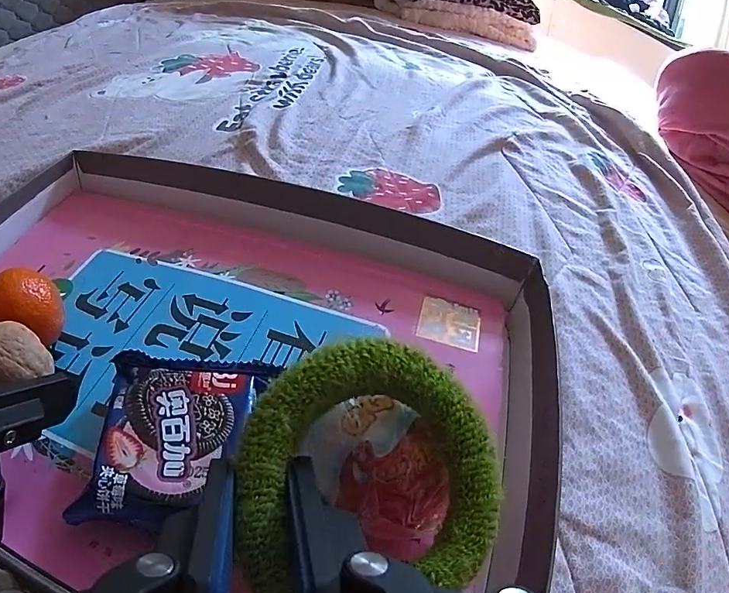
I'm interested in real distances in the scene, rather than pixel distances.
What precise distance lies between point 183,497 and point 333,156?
0.287 metres

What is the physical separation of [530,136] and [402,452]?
419mm

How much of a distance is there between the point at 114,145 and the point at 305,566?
13.78 inches

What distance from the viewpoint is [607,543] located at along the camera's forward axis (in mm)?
167

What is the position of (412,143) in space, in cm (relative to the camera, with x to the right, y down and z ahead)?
(4.5, -13.1, 39.5)

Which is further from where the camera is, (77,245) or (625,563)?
(77,245)

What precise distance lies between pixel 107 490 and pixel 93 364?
0.258 feet

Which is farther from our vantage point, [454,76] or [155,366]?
[454,76]

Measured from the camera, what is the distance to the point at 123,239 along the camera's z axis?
249 mm

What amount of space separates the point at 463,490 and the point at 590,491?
114mm

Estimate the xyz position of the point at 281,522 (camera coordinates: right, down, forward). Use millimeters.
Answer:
(-18, 53, 101)

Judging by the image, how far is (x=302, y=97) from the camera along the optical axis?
429mm

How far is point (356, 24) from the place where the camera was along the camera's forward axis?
2.220 ft

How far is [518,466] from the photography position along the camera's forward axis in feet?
0.582

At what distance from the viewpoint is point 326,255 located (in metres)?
0.264

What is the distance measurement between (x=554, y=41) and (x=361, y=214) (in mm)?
1336

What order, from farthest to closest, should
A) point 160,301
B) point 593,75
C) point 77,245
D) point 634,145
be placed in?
point 593,75 > point 634,145 > point 77,245 > point 160,301

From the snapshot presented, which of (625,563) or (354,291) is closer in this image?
(625,563)

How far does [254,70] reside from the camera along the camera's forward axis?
47.1 centimetres

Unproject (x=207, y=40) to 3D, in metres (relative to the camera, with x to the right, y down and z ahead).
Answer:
(-0.190, -0.352, 0.550)

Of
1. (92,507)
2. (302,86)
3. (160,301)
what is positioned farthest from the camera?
(302,86)

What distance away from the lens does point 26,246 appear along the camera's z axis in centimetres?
23.1

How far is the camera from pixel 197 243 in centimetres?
25.6
